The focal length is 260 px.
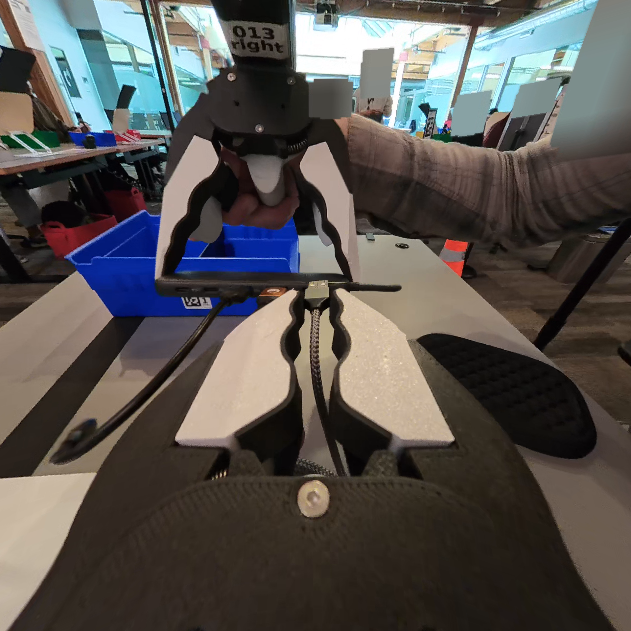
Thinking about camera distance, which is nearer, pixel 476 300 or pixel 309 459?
pixel 309 459

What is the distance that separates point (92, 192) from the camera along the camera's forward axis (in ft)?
8.544

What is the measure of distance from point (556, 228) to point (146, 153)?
3800 mm

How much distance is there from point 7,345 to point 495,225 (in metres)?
0.647

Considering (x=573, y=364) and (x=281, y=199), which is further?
(x=573, y=364)

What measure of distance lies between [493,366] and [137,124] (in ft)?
22.666

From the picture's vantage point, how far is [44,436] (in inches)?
9.99

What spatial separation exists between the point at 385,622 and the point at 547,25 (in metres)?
7.875

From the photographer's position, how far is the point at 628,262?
2473 millimetres

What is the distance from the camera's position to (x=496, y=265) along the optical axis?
2.332m

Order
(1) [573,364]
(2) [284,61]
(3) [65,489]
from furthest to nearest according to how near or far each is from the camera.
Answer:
(1) [573,364]
(3) [65,489]
(2) [284,61]

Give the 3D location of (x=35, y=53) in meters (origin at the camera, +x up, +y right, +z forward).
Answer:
(2.782, -2.974, 2.807)

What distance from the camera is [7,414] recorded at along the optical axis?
10.64 inches

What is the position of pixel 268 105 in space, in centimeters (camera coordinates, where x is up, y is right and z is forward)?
(14.2, -3.2, 17.9)

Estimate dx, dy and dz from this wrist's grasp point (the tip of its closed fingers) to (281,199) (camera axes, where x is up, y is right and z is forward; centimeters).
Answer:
(9.4, -3.1, 9.5)

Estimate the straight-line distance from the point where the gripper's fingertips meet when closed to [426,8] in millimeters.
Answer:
7638

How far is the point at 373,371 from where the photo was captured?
81 mm

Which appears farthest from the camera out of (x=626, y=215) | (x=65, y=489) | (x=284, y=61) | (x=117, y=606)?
(x=626, y=215)

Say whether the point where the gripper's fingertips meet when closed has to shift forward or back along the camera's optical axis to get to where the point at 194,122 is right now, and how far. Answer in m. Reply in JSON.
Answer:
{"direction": "forward", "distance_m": 0.037}

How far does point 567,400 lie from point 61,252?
296.5 cm

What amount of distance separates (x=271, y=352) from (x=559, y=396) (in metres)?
0.350

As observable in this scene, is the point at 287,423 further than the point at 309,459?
No

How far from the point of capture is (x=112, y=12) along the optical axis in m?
4.756

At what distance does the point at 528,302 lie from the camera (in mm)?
1854

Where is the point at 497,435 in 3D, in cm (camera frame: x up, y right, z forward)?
(-2.9, 4.4, 6.4)

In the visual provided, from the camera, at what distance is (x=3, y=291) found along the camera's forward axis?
5.783 ft

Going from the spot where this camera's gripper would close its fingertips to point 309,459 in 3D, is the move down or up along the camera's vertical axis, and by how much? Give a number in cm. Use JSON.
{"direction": "down", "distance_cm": 14.4}
